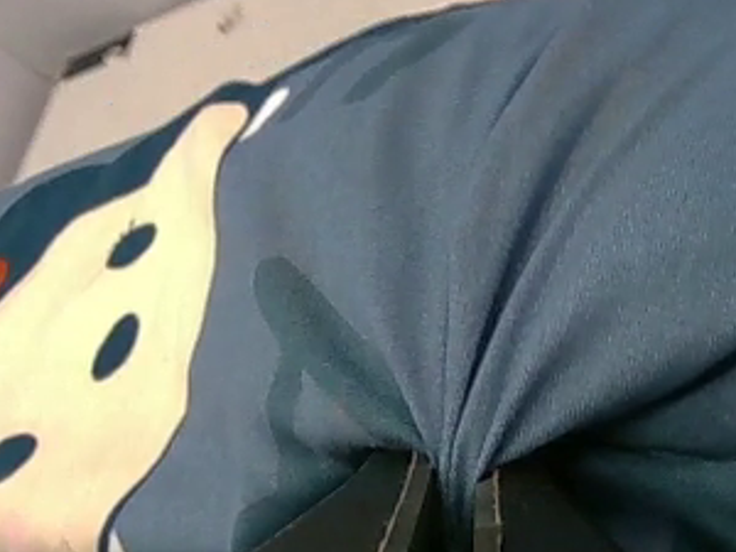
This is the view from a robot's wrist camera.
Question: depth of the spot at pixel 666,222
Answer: ~0.122 m

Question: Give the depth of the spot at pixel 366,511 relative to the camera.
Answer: ~0.098 m

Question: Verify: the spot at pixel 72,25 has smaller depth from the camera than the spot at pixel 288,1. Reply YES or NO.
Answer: NO

